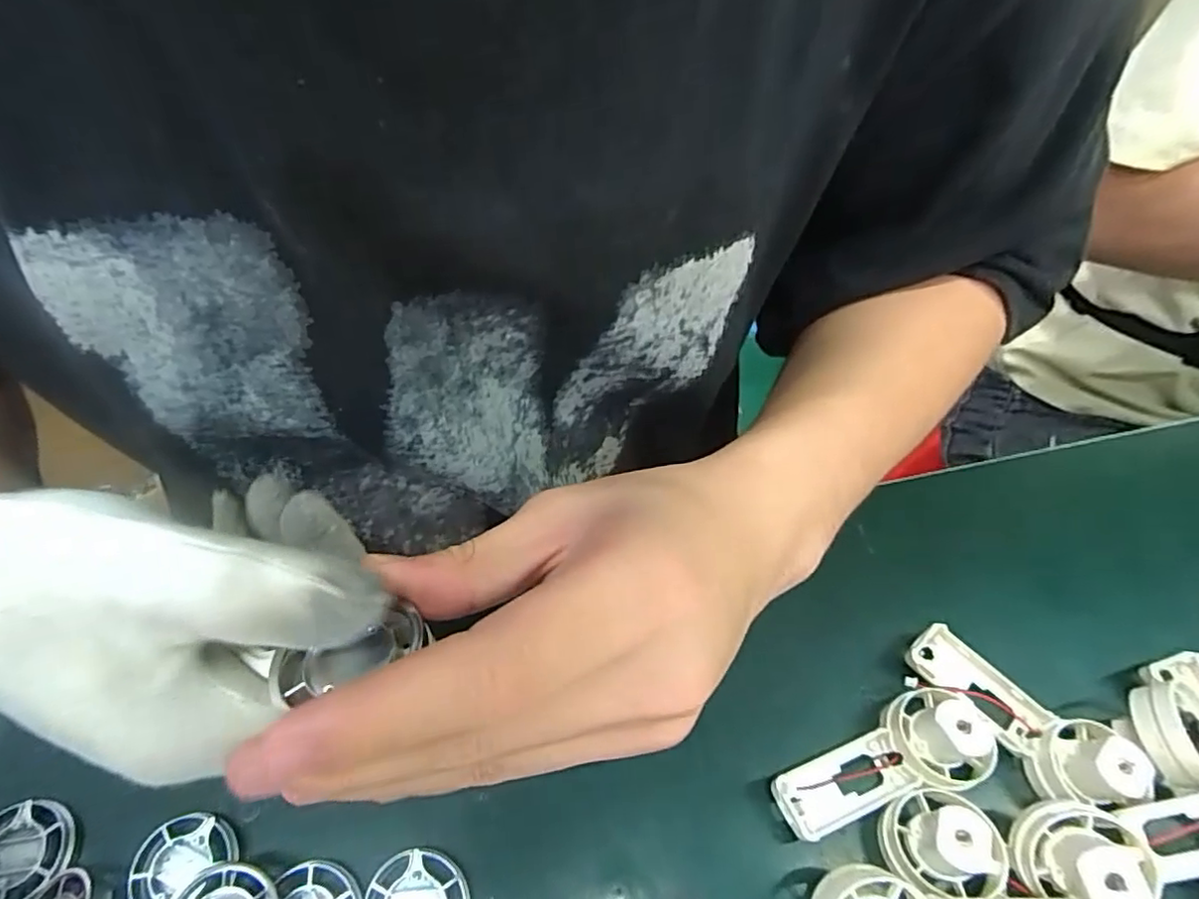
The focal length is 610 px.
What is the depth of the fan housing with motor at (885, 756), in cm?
24.2
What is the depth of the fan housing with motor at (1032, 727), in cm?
25.0
